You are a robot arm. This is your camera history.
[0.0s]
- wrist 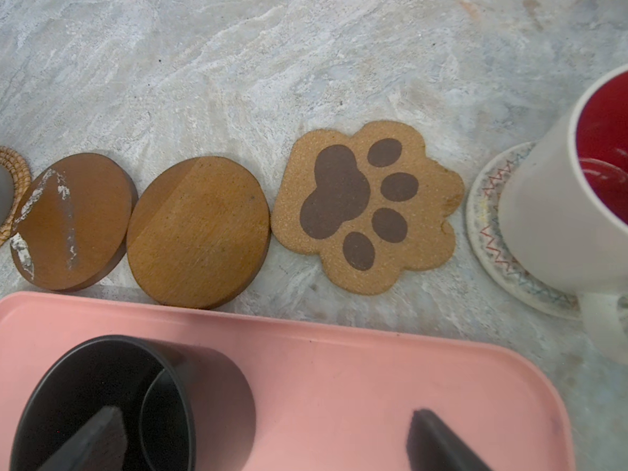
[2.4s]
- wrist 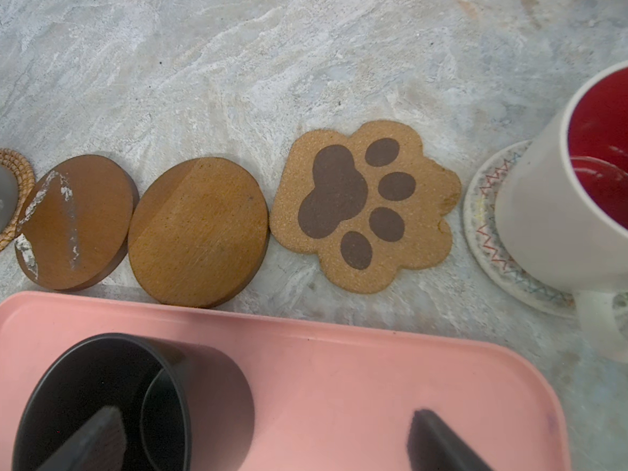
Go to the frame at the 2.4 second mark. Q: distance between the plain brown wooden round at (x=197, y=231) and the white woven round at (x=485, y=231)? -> 18.9 centimeters
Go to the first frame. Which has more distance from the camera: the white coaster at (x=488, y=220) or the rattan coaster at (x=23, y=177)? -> the rattan coaster
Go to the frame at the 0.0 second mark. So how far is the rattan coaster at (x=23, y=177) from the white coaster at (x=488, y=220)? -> 36.8 centimeters
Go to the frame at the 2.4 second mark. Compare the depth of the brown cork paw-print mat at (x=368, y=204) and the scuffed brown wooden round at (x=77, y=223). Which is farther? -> the scuffed brown wooden round
